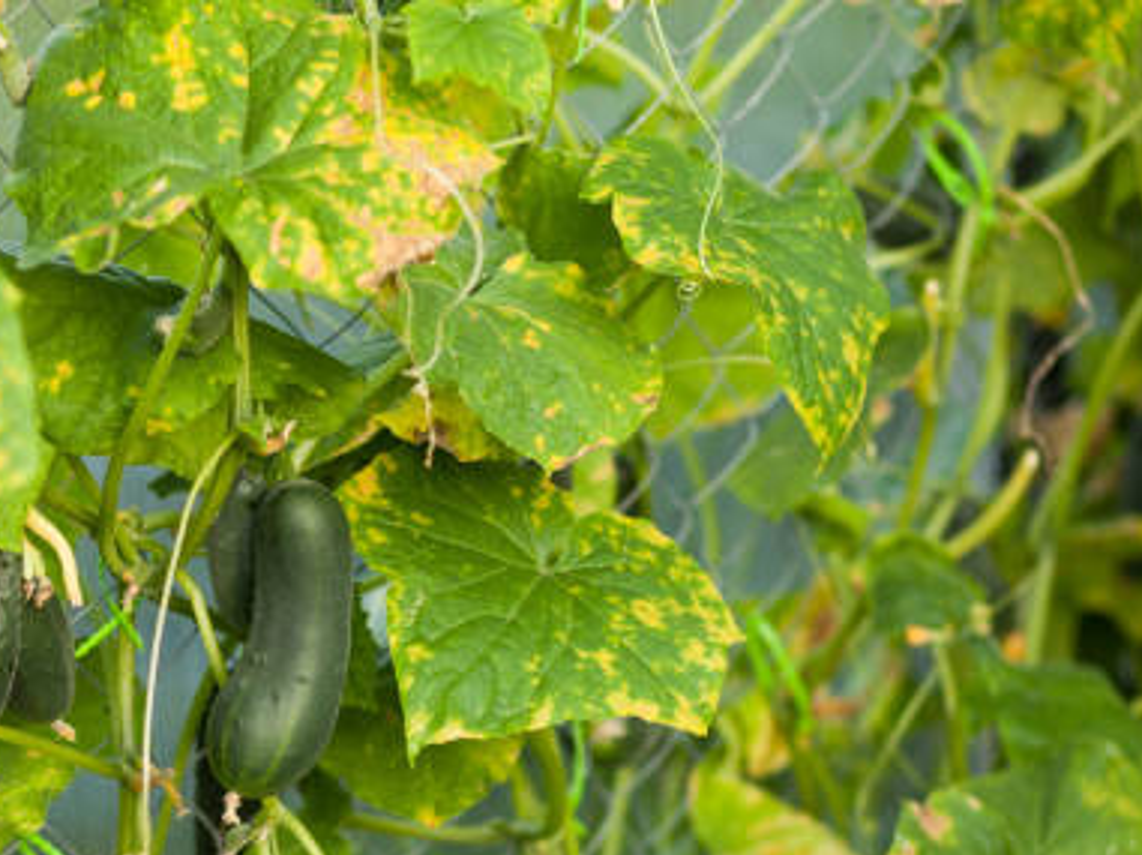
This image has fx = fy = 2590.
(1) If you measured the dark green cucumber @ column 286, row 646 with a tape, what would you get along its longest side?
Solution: End to end, the dark green cucumber @ column 286, row 646 spans about 103 millimetres.
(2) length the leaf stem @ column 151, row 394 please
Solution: The estimate for the length of the leaf stem @ column 151, row 394 is 110 millimetres.
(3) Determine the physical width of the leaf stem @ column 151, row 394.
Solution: The real width of the leaf stem @ column 151, row 394 is roughly 6 millimetres.
